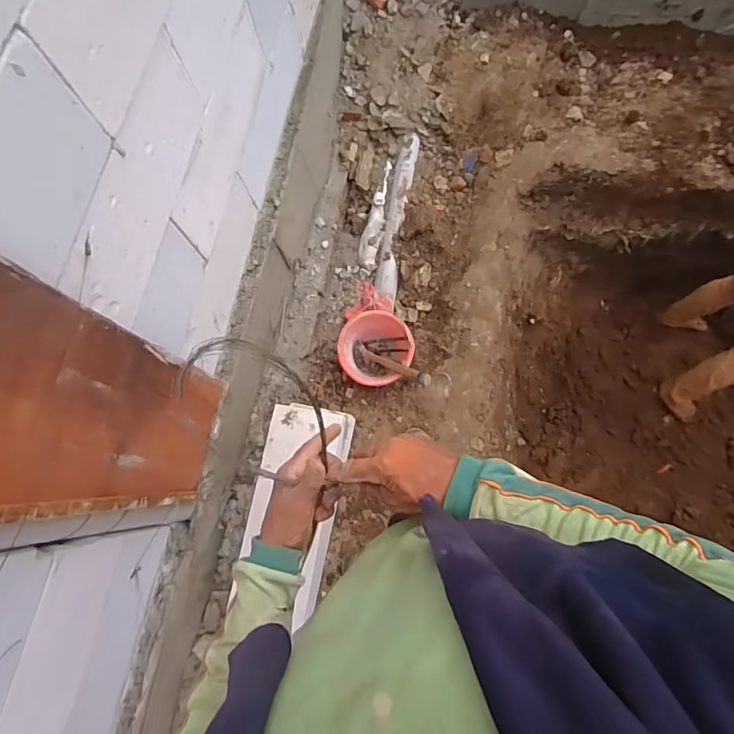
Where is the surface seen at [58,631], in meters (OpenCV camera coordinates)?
(-0.496, 0.423, 0.769)

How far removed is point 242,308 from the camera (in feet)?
4.16

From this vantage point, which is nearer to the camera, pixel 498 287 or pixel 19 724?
pixel 19 724

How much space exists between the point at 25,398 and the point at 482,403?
3.896ft

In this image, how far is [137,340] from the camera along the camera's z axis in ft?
2.67

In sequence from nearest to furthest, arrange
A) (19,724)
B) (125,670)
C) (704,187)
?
(19,724)
(125,670)
(704,187)

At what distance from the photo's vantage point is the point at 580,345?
1.93 metres

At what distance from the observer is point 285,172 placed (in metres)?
1.38

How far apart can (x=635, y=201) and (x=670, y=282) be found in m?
0.48

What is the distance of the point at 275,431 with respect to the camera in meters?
1.26

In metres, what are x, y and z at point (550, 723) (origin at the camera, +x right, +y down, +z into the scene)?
(0.071, 0.136, 0.184)

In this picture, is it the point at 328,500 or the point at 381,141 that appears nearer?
the point at 328,500

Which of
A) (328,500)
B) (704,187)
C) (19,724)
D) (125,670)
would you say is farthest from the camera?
(704,187)

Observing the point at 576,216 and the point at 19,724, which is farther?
the point at 576,216

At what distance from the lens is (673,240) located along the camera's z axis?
1.81 metres

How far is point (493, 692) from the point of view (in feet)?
0.67

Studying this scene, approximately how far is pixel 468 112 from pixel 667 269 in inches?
41.99

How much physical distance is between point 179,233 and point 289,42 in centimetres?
77.9

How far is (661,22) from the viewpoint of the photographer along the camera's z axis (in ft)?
5.38

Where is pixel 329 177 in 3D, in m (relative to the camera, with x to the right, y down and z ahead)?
(-0.137, -0.706, 1.652)

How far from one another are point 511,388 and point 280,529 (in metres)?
1.31

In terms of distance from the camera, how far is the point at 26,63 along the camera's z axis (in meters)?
0.53

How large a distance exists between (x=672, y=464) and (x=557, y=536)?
75.98 inches
